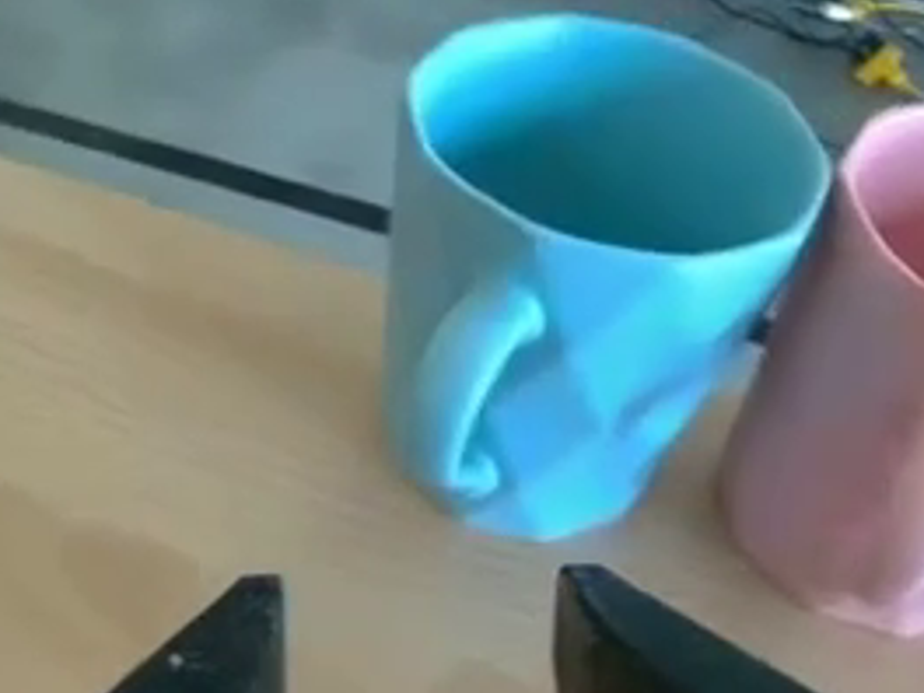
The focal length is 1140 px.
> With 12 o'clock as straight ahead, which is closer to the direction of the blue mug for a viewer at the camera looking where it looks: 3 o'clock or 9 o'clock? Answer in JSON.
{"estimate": "3 o'clock"}
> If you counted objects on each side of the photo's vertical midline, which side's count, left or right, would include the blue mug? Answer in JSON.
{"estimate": "right"}
